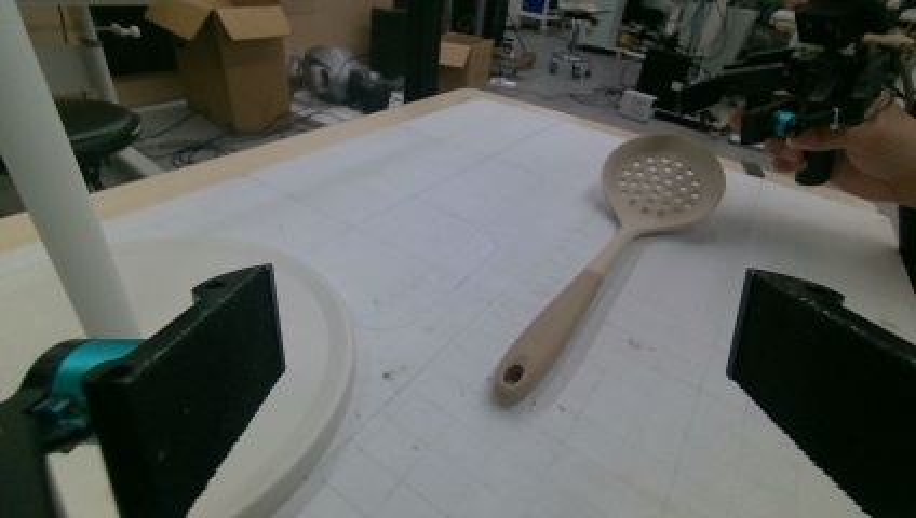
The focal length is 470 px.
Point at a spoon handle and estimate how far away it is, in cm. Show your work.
Position in the image: (539, 346)
Endpoints: (548, 304), (575, 325)
Apparent span = √((575 − 548)² + (325 − 304)²) = 34 px
Physical span ≈ 1.9 cm
Distance = focal length × physical span ÷ apparent span = 470 × 1.9 ÷ 34 = 26.3 cm
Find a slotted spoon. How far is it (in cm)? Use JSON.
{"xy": [662, 175], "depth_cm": 42.5}
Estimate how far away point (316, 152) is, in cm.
46.3
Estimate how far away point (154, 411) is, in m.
0.056
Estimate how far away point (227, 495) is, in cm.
17.0
